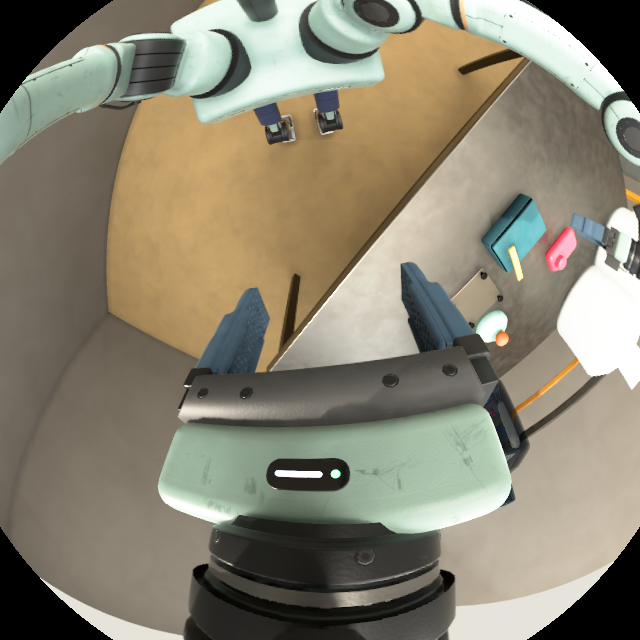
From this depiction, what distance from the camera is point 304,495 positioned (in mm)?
39

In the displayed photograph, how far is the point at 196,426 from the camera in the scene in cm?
5.8

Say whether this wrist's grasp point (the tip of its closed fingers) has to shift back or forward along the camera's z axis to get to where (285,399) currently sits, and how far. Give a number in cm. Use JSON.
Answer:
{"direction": "back", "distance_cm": 9.0}

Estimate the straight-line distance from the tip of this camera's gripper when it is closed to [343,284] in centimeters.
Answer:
50.1

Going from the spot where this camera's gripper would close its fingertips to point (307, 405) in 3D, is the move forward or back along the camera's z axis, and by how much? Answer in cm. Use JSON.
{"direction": "back", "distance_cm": 9.3}

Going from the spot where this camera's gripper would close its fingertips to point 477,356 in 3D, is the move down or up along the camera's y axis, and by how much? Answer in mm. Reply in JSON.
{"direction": "down", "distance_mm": 32}

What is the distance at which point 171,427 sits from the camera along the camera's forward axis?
1.47m

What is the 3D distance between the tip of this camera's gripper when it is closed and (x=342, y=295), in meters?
0.52

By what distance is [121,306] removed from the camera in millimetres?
1619

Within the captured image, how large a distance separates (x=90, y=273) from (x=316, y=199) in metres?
1.82

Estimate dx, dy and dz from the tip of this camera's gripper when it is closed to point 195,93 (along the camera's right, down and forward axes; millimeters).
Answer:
(-220, -369, 59)

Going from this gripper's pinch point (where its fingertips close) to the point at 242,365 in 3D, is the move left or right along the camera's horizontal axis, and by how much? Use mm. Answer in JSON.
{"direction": "left", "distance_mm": 48}

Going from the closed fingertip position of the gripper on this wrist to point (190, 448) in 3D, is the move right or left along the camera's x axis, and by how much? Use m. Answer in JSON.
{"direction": "left", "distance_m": 0.044}

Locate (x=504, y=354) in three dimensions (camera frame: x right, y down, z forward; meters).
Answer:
(0.921, 0.172, 0.878)

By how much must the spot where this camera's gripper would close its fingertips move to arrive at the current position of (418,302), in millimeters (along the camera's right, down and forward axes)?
(40, 10, -49)

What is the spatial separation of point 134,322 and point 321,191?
2.07 m

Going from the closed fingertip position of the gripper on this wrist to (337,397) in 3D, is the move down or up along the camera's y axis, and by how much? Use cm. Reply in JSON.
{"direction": "down", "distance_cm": 3.9}

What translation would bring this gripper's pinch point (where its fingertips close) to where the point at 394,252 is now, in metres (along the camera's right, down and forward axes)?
(0.193, -0.163, 0.424)

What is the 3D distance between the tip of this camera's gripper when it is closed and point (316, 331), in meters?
0.61

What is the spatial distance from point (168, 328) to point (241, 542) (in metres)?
2.25
